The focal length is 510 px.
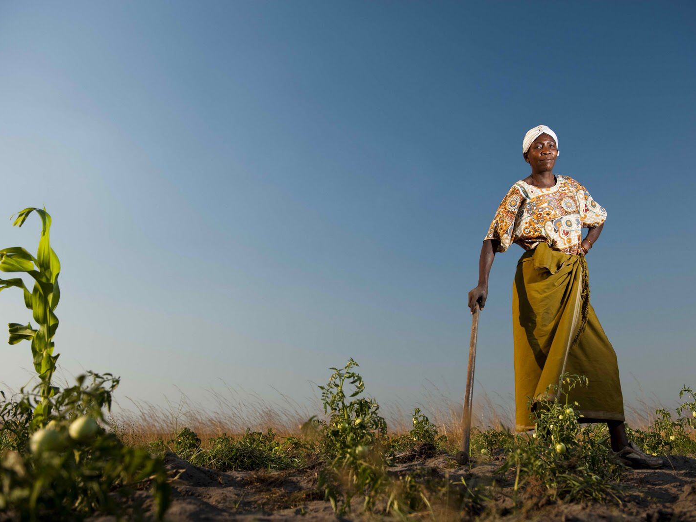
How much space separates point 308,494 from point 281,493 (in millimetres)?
171

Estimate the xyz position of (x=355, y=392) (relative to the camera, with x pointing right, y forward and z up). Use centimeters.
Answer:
(4, 248, -64)

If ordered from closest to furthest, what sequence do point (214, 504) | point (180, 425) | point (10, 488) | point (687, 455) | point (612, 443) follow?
point (10, 488) < point (214, 504) < point (612, 443) < point (687, 455) < point (180, 425)

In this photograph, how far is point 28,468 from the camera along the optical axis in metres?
1.71

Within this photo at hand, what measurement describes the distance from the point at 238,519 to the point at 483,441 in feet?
9.78

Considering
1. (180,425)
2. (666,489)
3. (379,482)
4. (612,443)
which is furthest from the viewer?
(180,425)

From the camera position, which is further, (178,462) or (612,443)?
(612,443)

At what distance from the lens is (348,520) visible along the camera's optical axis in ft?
6.31

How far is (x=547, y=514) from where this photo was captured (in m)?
2.09

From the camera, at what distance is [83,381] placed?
1541mm

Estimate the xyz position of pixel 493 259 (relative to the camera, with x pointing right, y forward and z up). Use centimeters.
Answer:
(129, 443, 2)

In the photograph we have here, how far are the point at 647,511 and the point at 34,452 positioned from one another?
2.37 meters

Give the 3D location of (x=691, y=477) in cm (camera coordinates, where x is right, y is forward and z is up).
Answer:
(229, 329, -144)

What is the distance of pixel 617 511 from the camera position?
7.11 ft

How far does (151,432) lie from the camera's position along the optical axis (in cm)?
666

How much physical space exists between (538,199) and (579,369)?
149 centimetres

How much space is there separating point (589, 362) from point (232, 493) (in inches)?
115

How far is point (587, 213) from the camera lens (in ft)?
15.0

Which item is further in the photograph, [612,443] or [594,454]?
[612,443]

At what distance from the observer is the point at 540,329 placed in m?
4.06

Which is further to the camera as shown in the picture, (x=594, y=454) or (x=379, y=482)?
(x=594, y=454)

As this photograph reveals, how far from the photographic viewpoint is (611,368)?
4007 mm

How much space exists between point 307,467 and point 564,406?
162cm
